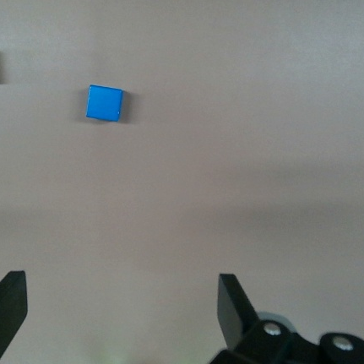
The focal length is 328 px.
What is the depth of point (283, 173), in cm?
56.7
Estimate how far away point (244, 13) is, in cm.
51.7
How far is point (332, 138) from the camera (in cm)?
55.4
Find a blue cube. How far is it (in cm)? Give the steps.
Pixel: (104, 102)
Edge pixels: (87, 101), (121, 106)
Apparent span = sqrt((121 - 87)**2 + (106 - 101)**2) = 34 px
True span ~ 5.3 cm
Distance = focal length * true span / apparent span = 328 * 5.3 / 34 = 51.1 cm
